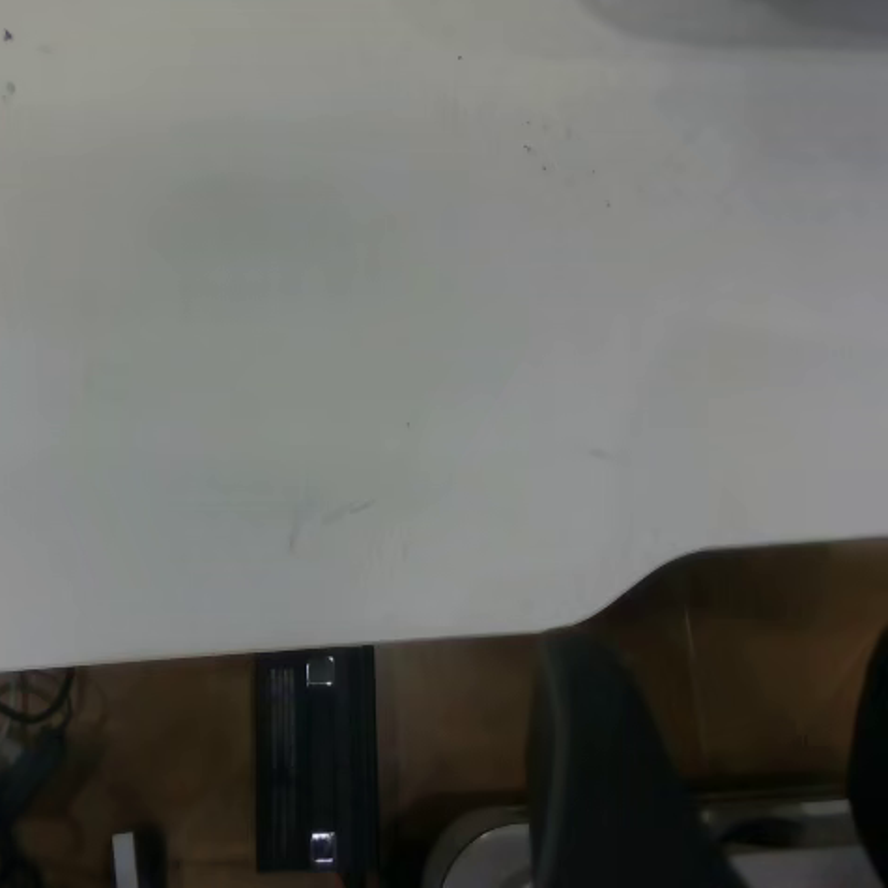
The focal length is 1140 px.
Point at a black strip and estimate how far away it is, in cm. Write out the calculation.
Pixel: (318, 767)
Edges: (256, 768), (376, 765)
Size in pixels = sqrt((376 - 256)^2 + (768 - 765)^2) = 120 px
Actual size ≈ 11.6 cm
Depth = focal length * actual size / size in pixels = 1140 * 11.6 / 120 = 110.2 cm
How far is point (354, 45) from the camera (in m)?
0.431
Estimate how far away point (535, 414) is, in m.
0.411
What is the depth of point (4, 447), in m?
0.404
